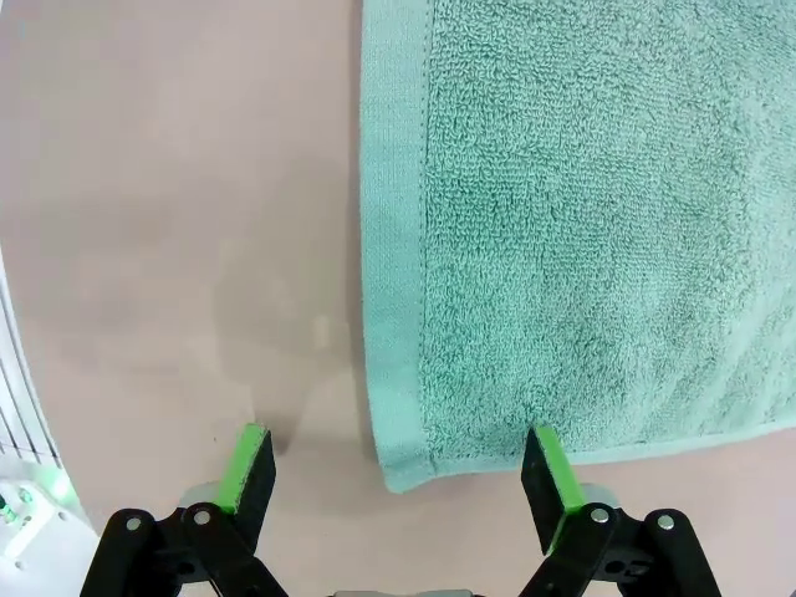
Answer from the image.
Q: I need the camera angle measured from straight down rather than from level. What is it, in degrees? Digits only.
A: 20
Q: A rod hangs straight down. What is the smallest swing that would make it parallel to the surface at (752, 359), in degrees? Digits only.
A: 90
